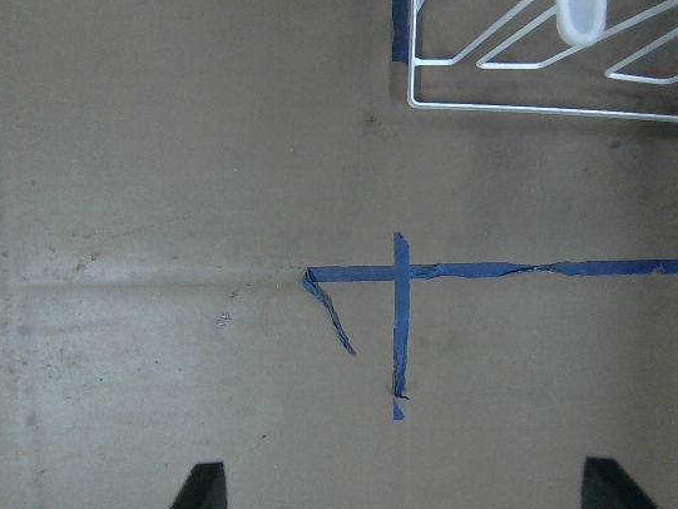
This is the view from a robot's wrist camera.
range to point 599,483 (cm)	13
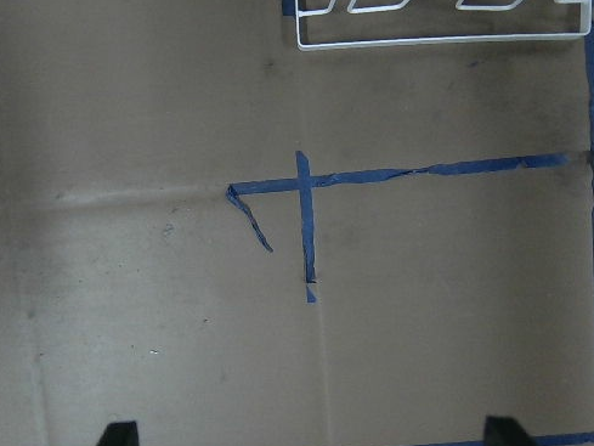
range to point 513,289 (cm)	49
